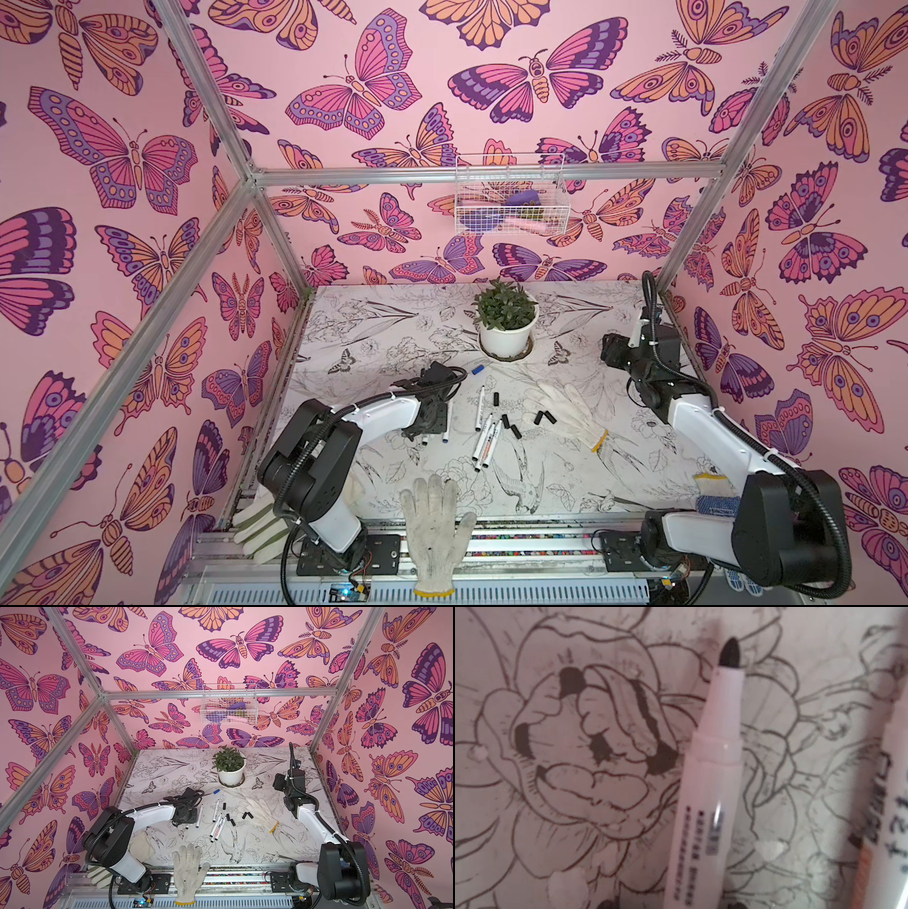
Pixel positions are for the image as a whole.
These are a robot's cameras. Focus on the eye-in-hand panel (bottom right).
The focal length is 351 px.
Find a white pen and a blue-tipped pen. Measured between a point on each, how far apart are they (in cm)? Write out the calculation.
White pen: pixel (700, 797), depth ~ 8.2 cm
Blue-tipped pen: pixel (895, 797), depth ~ 7.7 cm
Gap across the image ~ 4.3 cm
Depth gap = 8.2 - 7.7 = 0.5 cm
Distance = sqrt(gap across the image**2 + depth gap**2) = sqrt(4.3**2 + 0.5**2) = 4.3 cm
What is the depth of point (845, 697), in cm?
8.4
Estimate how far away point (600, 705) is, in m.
0.087
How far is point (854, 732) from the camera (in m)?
0.086
